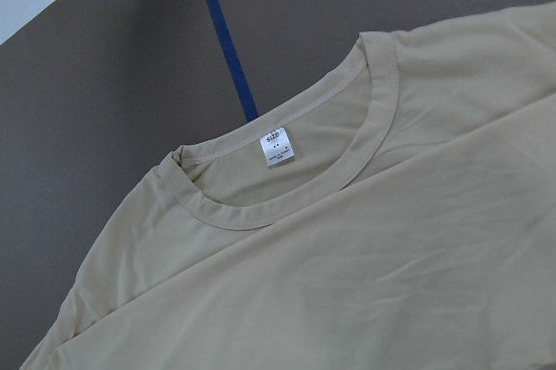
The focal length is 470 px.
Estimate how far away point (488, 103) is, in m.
0.283
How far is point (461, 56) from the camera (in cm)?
29.2
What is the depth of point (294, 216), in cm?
33.0
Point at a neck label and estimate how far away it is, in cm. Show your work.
Position in the image: (275, 150)
Opposite edges: (263, 151), (290, 142)
Apparent span = √((290 − 263)² + (151 − 142)²) = 28 px
Real span ≈ 2.1 cm
Distance from the camera = focal length × real span / apparent span = 470 × 2.1 / 28 = 35.2 cm
